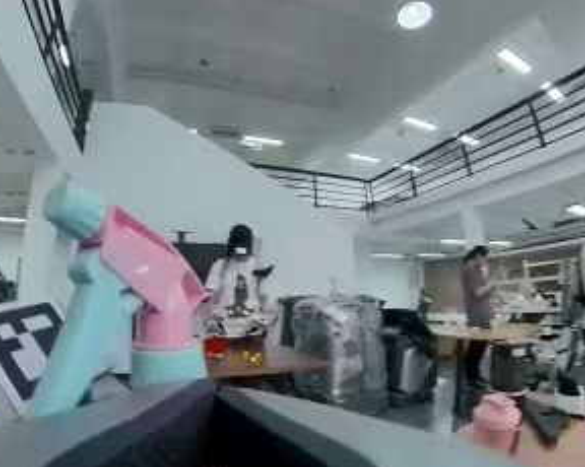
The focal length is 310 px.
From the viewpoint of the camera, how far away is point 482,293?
8.213ft

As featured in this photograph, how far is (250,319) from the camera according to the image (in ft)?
6.701

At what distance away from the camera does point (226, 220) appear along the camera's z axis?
10.651 feet

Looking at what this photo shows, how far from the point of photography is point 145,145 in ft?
9.728

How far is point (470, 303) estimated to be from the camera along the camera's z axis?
8.524 feet

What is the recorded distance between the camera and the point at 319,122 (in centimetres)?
643.9

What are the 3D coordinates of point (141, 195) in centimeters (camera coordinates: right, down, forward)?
(-152.7, -39.3, 284.5)

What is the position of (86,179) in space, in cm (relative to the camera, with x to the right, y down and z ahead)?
(-207.2, -56.6, 263.2)

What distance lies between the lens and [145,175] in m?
2.907

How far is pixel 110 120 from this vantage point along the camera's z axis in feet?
9.362

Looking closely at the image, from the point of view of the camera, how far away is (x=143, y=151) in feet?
9.659

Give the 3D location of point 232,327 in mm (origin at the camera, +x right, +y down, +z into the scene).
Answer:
(-389, 639, 1979)
